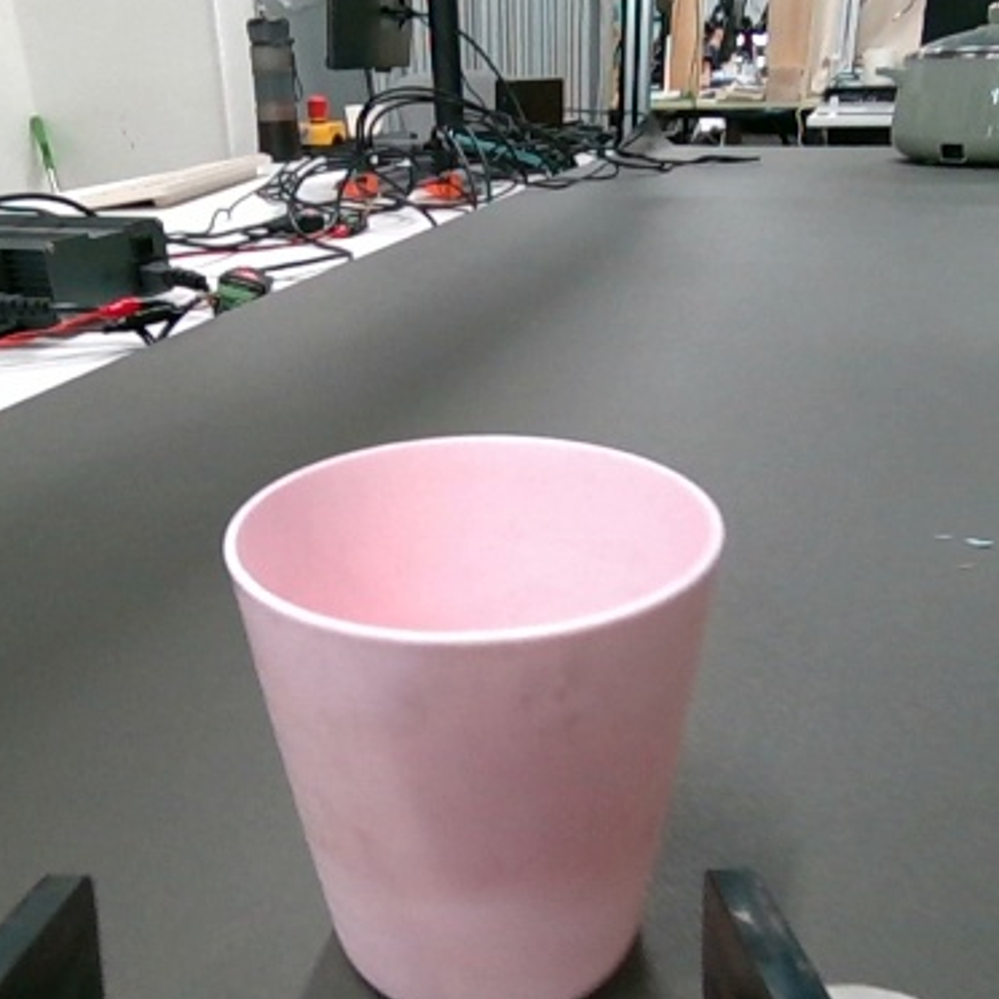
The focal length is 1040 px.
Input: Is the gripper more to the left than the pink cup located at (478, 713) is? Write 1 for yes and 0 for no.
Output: 1
